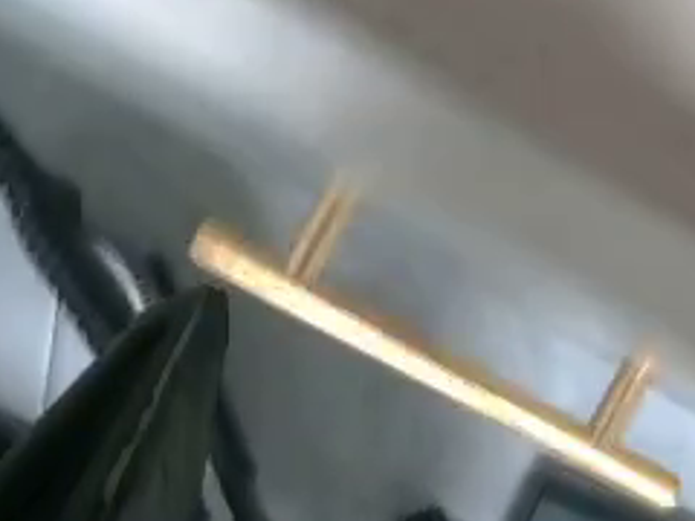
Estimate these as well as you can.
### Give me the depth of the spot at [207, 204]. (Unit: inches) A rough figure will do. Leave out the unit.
28

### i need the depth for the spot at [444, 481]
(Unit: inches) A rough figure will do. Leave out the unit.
29

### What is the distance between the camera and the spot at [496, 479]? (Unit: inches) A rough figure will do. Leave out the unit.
28

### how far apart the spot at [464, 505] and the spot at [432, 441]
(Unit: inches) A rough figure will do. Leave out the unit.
2

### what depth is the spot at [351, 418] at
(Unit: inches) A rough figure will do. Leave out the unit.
29

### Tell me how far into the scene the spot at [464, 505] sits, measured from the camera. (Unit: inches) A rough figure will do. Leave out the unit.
29

